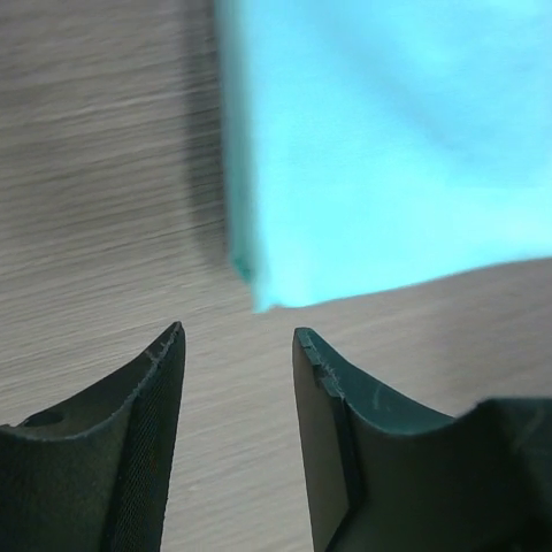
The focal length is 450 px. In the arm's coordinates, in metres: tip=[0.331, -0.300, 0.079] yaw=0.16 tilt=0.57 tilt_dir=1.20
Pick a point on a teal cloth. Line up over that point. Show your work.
Teal cloth: pixel (415, 140)
Where the gripper would land: (199, 267)
Error right in the picture: about 0.096 m
Error up in the picture: about 0.054 m
Picture right, in the arm's axes = (cos(yaw), sin(yaw)) = (cos(0.16), sin(0.16)) = (0.987, 0.159)
Picture up, in the arm's axes = (-sin(yaw), cos(yaw)) = (-0.159, 0.987)
Move = error right * picture right + error up * picture up = 0.096 * (0.987, 0.159) + 0.054 * (-0.159, 0.987) = (0.086, 0.069) m
Goal = tip + move = (0.331, -0.300) + (0.086, 0.069) = (0.417, -0.231) m
Length of the move = sqrt(0.086^2 + 0.069^2) = 0.110 m
Lined up already (within 0.02 m)? 0.110 >= 0.02, so no
